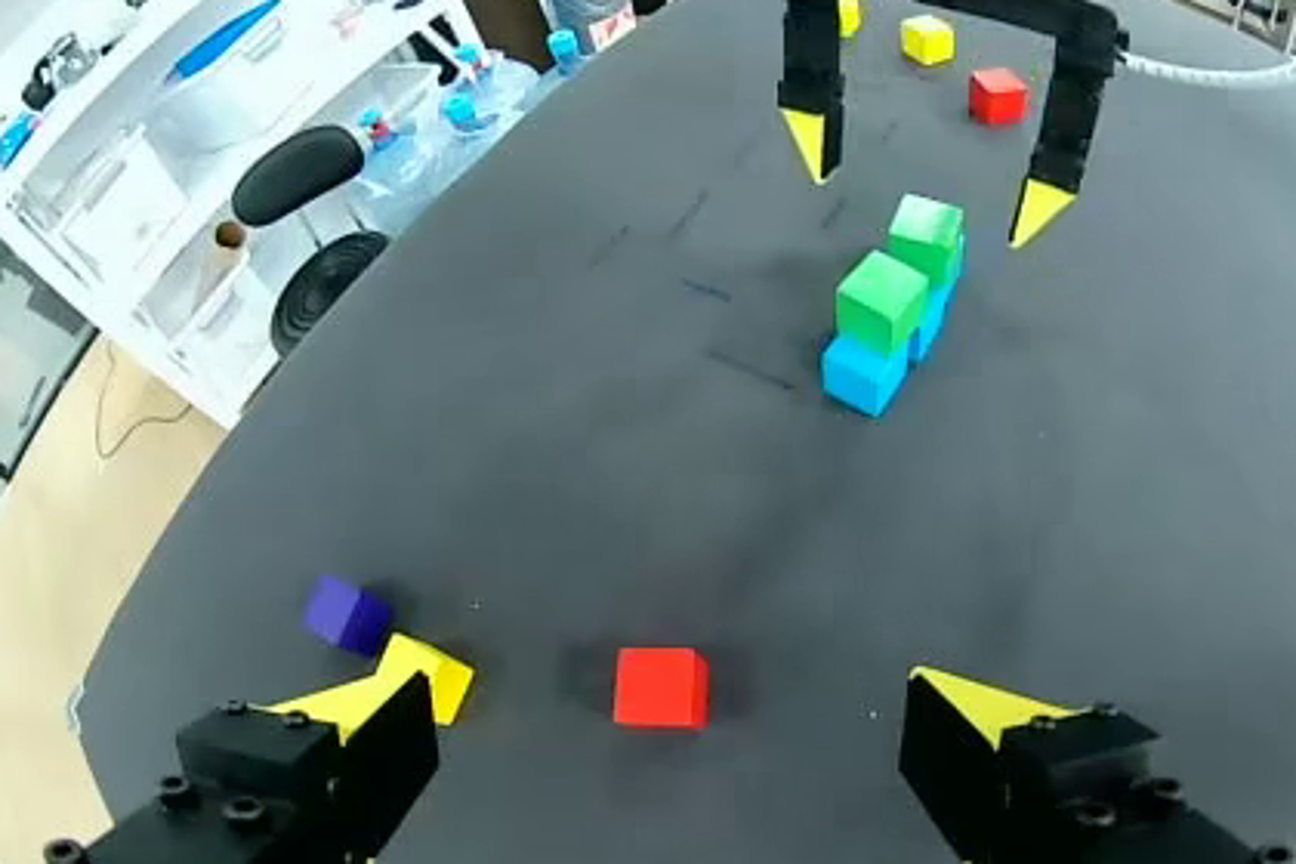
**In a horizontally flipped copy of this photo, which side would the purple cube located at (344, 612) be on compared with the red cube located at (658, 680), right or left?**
Right.

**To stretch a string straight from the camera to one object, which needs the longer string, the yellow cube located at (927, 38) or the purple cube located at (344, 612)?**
The yellow cube.

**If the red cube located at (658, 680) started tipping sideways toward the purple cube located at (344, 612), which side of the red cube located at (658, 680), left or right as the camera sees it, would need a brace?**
Left.

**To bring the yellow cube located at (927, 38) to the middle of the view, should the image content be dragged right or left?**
Left.

